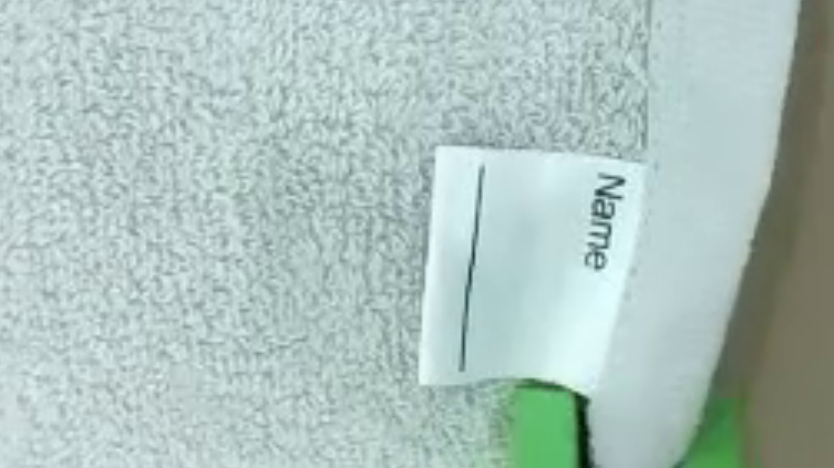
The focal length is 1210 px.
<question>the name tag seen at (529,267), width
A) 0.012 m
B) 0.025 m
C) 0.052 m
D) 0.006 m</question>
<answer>B) 0.025 m</answer>
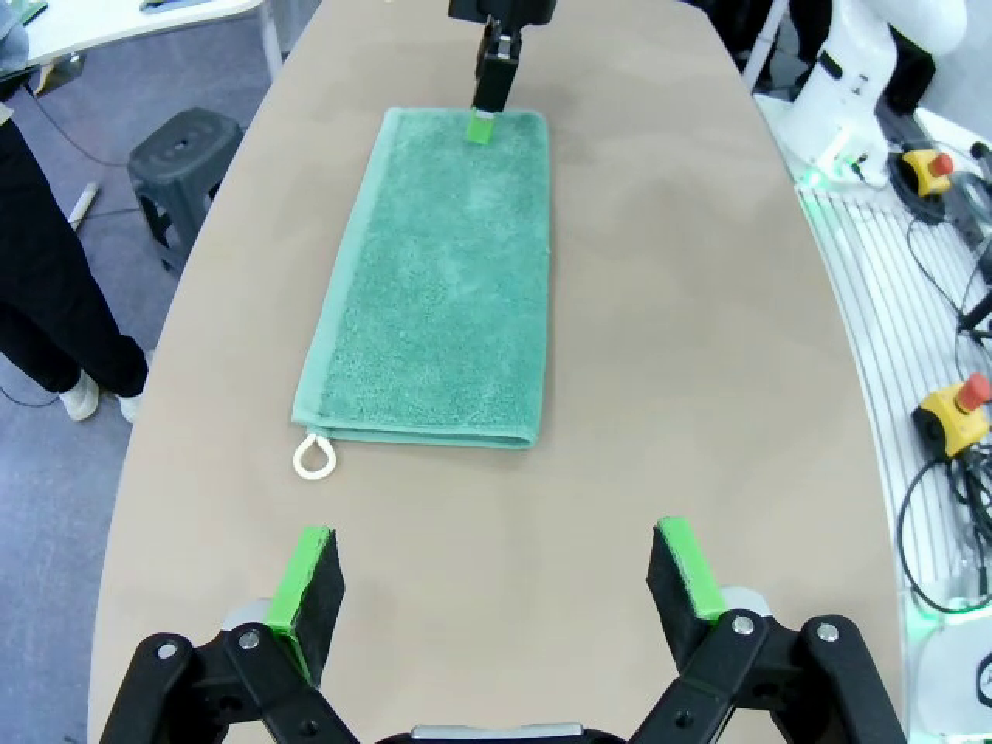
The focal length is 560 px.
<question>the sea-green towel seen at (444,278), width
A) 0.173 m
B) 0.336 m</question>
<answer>A) 0.173 m</answer>
